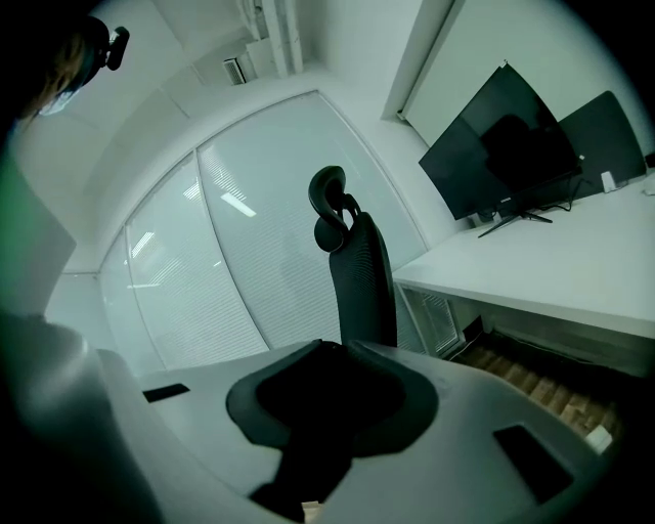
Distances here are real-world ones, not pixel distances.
Prompt: Say how far the spot at pixel (397, 136) is from the spot at pixel (231, 285). A rough figure will do. Spell it out.
Response: one hundred sixty-five centimetres

Prompt: For this image, determine the depth of the spot at pixel (266, 281). A rough figure will do. Spell it out.
Response: ninety-three centimetres

Prompt: dist the spot at pixel (188, 246) to the spot at pixel (266, 281)? A rough figure will do. Spell it out.
Response: seventy-one centimetres

